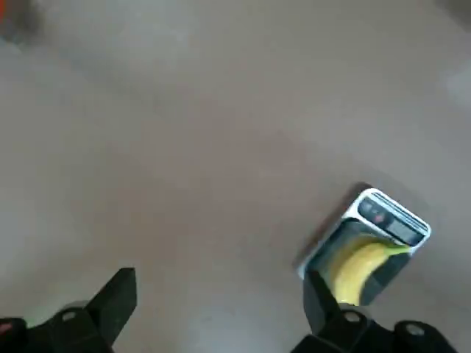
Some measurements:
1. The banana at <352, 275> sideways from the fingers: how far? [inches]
right by 7.8 inches
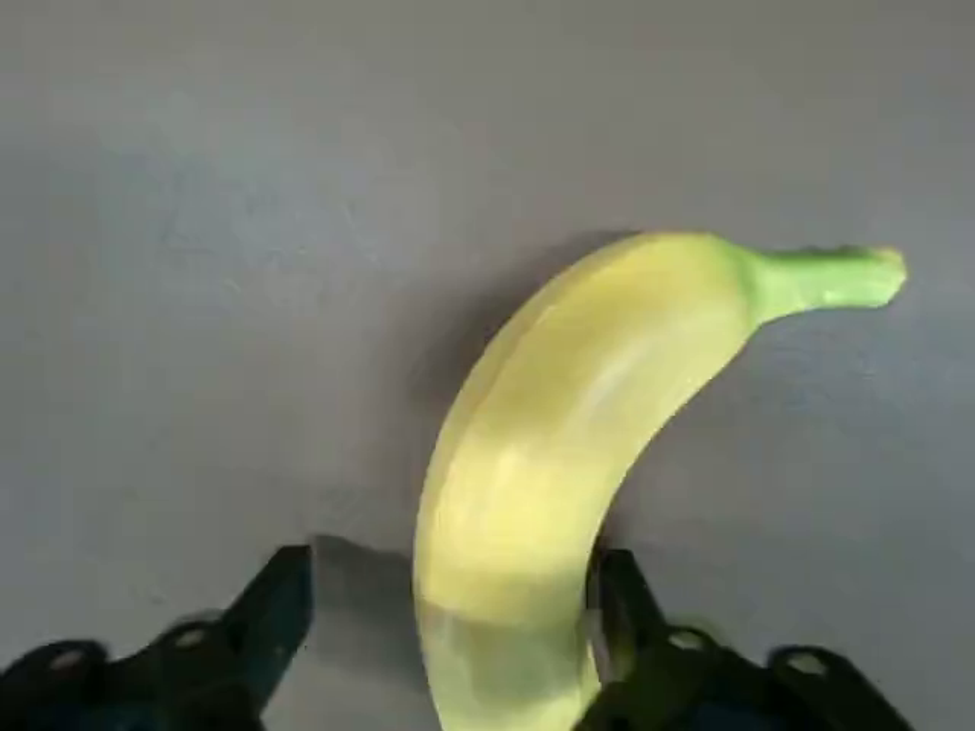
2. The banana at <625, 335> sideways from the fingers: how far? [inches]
right by 1.4 inches
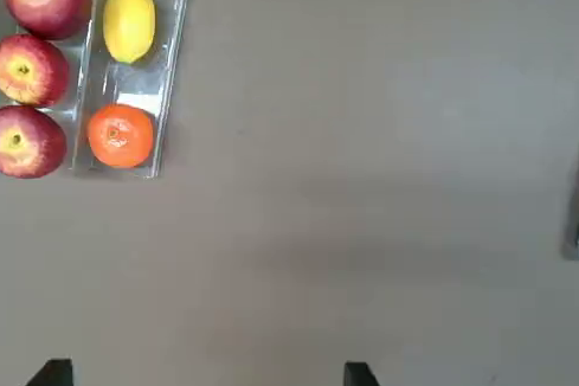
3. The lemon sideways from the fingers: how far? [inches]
left by 4.4 inches
